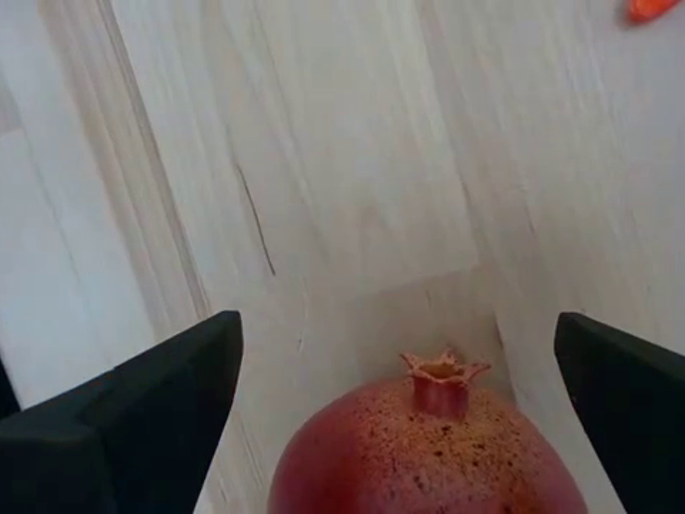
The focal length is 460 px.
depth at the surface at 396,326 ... 15.2 cm
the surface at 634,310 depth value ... 13.8 cm
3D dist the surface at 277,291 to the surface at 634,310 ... 11.3 cm
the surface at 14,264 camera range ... 17.4 cm
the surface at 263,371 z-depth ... 16.3 cm
